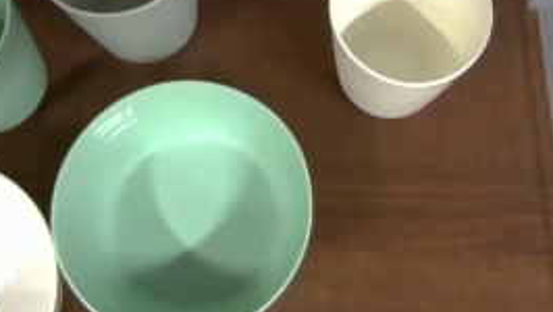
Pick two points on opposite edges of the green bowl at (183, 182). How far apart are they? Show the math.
True size ~ 12.0 cm
Opposite edges: (53, 212), (310, 212)
Apparent size = 310 - 53 = 257 px
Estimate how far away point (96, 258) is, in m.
0.33
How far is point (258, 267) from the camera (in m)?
0.34
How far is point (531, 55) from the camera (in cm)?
39.9
